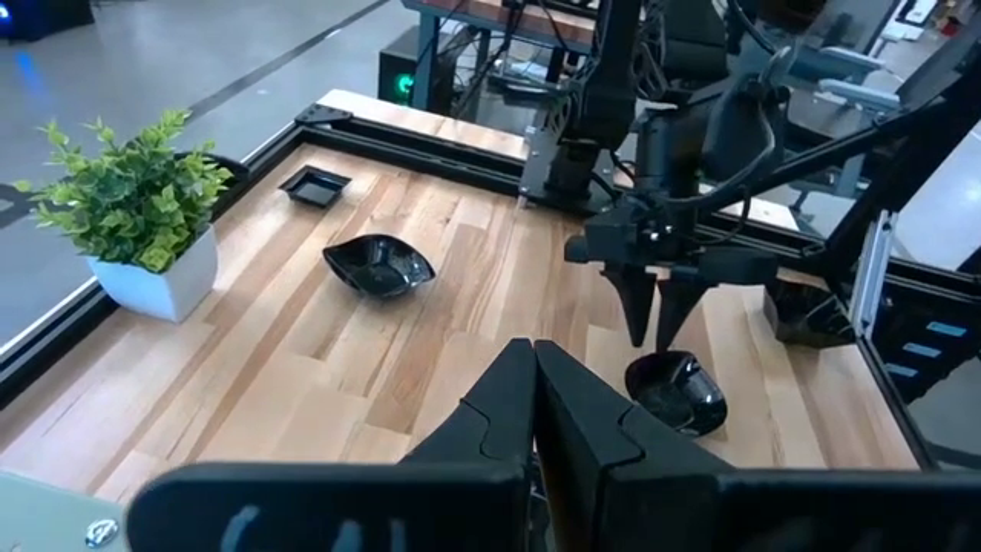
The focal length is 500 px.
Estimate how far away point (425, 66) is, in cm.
170.3
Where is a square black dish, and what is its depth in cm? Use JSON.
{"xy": [314, 186], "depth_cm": 59.4}
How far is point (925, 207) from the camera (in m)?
2.634
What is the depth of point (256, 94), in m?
2.646
